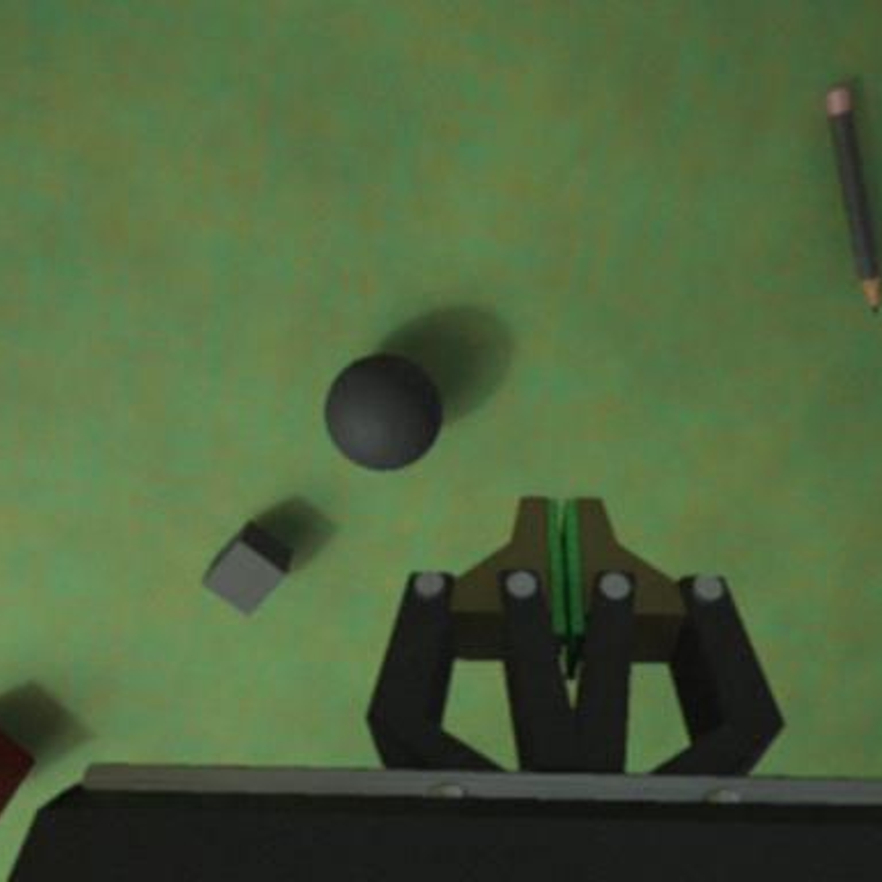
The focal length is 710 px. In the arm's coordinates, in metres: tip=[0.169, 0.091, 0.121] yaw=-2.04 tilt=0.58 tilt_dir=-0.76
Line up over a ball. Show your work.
Ball: at (384, 412)
Going straight down, the gripper lands at: (463, 384)
Gap right in the picture ≈ -0.032 m
Gap up in the picture ≈ -0.002 m
Picture right, in the arm's axes = (cos(yaw), sin(yaw)) = (cos(-2.04), sin(-2.04)) = (-0.452, -0.892)
Picture up, in the arm's axes = (-sin(yaw), cos(yaw)) = (0.892, -0.452)
Move = gap right × picture right + gap up × picture up = -0.032 × (-0.452, -0.892) + (-0.002) × (0.892, -0.452) = (0.013, 0.029) m
New position = tip + move = (0.169, 0.091) + (0.013, 0.029) = (0.182, 0.120) m
Distance to move = √(0.013² + 0.029²) = 0.032 m
Lined up before the move (within 0.02 m)? 0.032 ≥ 0.02, so no
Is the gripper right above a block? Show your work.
Block: at (249, 568)
Going straight down, the gripper lands at: (463, 384)
Gap right in the picture ≈ -0.083 m
Gap up in the picture ≈ -0.064 m
Picture right, in the arm's axes = (cos(yaw), sin(yaw)) = (cos(-2.04), sin(-2.04)) = (-0.452, -0.892)
Picture up, in the arm's axes = (-sin(yaw), cos(yaw)) = (0.892, -0.452)
Move = gap right × picture right + gap up × picture up = -0.083 × (-0.452, -0.892) + (-0.064) × (0.892, -0.452) = (-0.020, 0.103) m
New position = tip + move = (0.169, 0.091) + (-0.020, 0.103) = (0.149, 0.194) m
Distance to move = √((-0.020)² + 0.103²) = 0.105 m
Lined up (within 0.02 m)? 0.105 ≥ 0.02, so no
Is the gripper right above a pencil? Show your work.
Pencil: at (853, 191)
Going straight down, the gripper lands at: (463, 384)
Gap right in the picture ≈ 0.155 m
Gap up in the picture ≈ 0.075 m
Picture right, in the arm's axes = (cos(yaw), sin(yaw)) = (cos(-2.04), sin(-2.04)) = (-0.452, -0.892)
Picture up, in the arm's axes = (-sin(yaw), cos(yaw)) = (0.892, -0.452)
Move = gap right × picture right + gap up × picture up = 0.155 × (-0.452, -0.892) + 0.075 × (0.892, -0.452) = (-0.003, -0.172) m
New position = tip + move = (0.169, 0.091) + (-0.003, -0.172) = (0.166, -0.081) m
Distance to move = √((-0.003)² + (-0.172)²) = 0.172 m
Lined up (within 0.02 m)? 0.172 ≥ 0.02, so no
